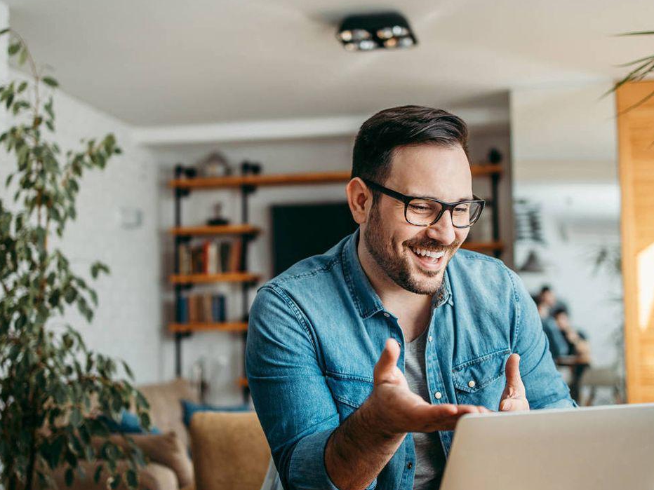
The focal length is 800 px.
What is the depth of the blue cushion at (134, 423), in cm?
371.1
